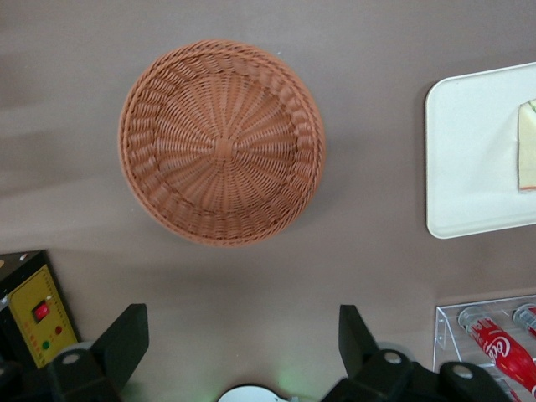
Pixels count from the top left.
<question>what move, relative to the hand itself, reaches the round reddish-brown basket at column 222, row 142</question>
<answer>0.059 m to the left, 0.091 m up, 0.355 m forward</answer>
